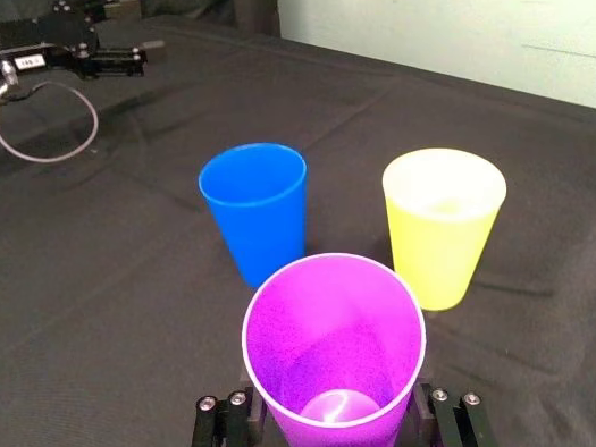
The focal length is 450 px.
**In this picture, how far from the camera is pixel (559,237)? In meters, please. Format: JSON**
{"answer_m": 0.310}

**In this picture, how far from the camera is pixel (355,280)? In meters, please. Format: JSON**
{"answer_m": 0.169}

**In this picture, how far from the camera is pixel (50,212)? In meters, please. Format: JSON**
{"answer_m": 0.398}

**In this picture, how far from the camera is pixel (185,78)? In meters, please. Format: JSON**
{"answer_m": 0.606}

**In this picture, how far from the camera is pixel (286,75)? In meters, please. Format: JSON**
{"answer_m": 0.578}

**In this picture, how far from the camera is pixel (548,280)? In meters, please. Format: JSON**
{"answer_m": 0.282}

